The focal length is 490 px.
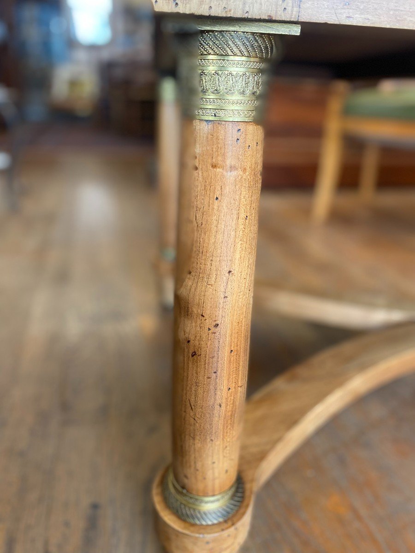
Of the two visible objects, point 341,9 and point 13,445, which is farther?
point 13,445

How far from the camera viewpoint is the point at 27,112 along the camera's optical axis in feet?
21.5

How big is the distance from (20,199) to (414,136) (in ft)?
5.70

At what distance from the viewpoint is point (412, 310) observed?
37.4 inches

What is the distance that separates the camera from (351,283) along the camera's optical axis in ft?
4.71

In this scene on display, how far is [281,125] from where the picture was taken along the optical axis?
260 centimetres

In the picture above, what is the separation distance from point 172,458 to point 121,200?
6.64 ft

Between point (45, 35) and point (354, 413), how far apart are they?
292 inches

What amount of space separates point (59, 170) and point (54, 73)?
4659mm

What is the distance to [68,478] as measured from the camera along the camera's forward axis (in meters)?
0.67

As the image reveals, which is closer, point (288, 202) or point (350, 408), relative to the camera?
point (350, 408)

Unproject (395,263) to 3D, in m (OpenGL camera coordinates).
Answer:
(0.63, 0.04, -1.62)

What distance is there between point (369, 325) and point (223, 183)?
0.67 meters

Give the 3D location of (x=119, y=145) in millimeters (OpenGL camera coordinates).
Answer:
(-779, 1154, -4301)

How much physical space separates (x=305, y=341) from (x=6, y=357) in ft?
2.08

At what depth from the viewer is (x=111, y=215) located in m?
2.12

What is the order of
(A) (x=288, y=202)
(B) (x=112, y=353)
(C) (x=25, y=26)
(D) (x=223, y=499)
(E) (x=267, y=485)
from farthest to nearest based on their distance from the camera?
(C) (x=25, y=26), (A) (x=288, y=202), (B) (x=112, y=353), (E) (x=267, y=485), (D) (x=223, y=499)

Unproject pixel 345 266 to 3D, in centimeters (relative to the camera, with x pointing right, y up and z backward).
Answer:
(45, 3, -158)

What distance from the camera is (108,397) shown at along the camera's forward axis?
86 cm

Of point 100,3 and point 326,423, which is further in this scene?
point 100,3

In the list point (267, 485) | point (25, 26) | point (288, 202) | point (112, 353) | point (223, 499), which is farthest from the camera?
point (25, 26)

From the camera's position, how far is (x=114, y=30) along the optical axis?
23.2 feet

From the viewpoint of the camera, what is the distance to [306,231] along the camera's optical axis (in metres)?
1.98
